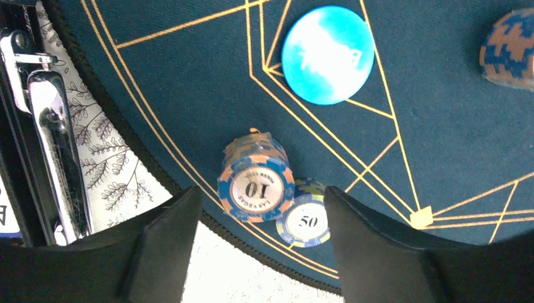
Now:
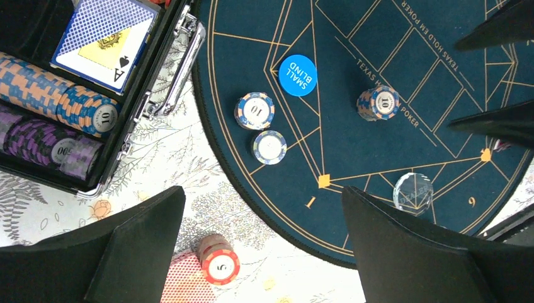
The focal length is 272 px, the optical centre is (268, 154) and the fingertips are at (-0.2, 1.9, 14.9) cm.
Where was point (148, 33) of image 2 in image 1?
out of view
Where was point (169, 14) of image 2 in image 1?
out of view
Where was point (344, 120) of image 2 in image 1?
[451, 104]
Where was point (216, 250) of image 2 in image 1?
out of view
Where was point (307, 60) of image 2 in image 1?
[341, 13]
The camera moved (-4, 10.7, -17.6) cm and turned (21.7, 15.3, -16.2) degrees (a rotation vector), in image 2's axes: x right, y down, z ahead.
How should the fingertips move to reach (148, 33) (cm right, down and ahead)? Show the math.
Match in image 1: out of view, so can't triangulate
Depth ≈ 26.9 cm
Right of the camera ≈ -12.0 cm
Down from the camera ≈ -12.1 cm
Offset = (right, down, depth) - fingertips = (-12.0, -12.1, 26.9) - (-0.2, 1.9, 14.9) = (-11.8, -14.0, 12.0) cm
Between the fingers? no
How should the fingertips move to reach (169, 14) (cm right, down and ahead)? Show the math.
Match in image 1: out of view, so can't triangulate
Depth ≈ 26.2 cm
Right of the camera = (x - centre x) × depth / focal length = (169 - 268) × 26.2 / 272 = -9.5 cm
Down from the camera = (y - centre y) × depth / focal length = (14 - 154) × 26.2 / 272 = -13.5 cm
Offset = (right, down, depth) - fingertips = (-9.5, -13.5, 26.2) - (-0.2, 1.9, 14.9) = (-9.3, -15.4, 11.3) cm
Between the fingers? no
